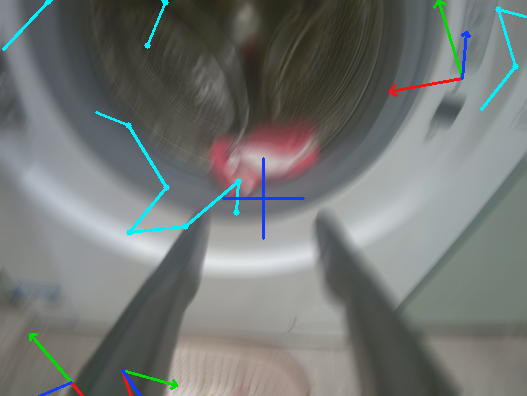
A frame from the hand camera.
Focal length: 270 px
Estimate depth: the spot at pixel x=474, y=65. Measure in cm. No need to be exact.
24 centimetres
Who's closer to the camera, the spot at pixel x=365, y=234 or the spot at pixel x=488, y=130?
the spot at pixel x=488, y=130
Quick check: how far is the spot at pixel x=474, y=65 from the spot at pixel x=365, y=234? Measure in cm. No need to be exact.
21 centimetres
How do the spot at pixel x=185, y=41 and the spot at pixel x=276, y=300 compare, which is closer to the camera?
the spot at pixel x=276, y=300
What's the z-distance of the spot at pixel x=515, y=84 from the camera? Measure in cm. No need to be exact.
23 centimetres
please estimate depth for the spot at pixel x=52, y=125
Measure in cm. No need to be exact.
27 centimetres
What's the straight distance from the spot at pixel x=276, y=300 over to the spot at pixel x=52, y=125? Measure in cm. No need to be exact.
37 centimetres
